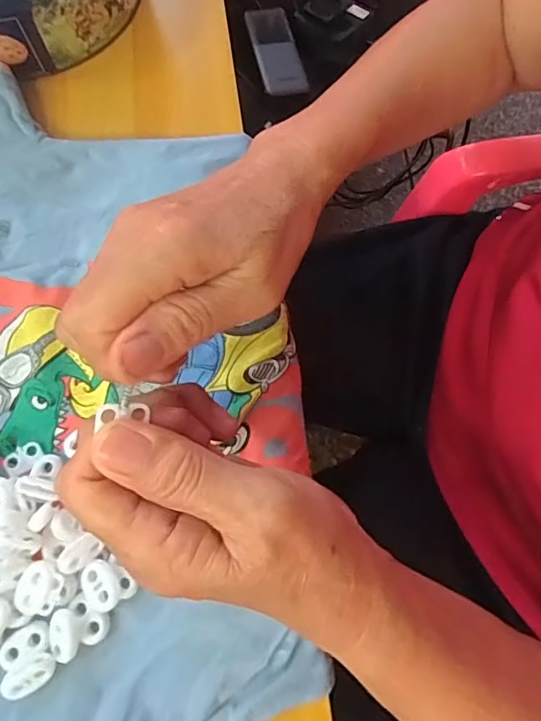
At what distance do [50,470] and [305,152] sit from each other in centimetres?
20.9

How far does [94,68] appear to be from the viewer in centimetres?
33.9

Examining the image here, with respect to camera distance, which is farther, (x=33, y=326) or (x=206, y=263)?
(x=33, y=326)

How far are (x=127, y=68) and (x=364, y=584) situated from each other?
35.5cm

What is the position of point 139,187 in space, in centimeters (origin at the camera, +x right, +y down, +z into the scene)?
(-8.6, -11.5, 31.9)

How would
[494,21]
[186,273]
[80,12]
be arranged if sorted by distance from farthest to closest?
1. [80,12]
2. [494,21]
3. [186,273]

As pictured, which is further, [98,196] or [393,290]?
[393,290]

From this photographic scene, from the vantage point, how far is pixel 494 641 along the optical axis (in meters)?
0.262

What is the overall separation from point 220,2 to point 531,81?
24.1 cm

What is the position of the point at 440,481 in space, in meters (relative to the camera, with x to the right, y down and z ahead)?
(0.127, 0.083, 0.406)

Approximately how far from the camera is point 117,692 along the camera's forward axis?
0.278m

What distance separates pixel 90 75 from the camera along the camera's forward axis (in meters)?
0.340

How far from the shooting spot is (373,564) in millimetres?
230

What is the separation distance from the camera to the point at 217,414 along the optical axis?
0.757 ft

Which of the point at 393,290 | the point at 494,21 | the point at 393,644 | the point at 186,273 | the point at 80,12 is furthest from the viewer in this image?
the point at 393,290

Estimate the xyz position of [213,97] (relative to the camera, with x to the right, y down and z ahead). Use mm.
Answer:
(-43, -196, 347)

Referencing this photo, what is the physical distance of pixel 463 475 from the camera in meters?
0.378

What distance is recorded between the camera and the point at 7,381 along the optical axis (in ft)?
0.986

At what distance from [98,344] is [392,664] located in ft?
0.544

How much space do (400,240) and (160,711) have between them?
1.172ft

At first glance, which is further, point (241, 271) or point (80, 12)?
point (80, 12)

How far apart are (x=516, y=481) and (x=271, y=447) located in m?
0.155

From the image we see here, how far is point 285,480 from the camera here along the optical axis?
20.2cm
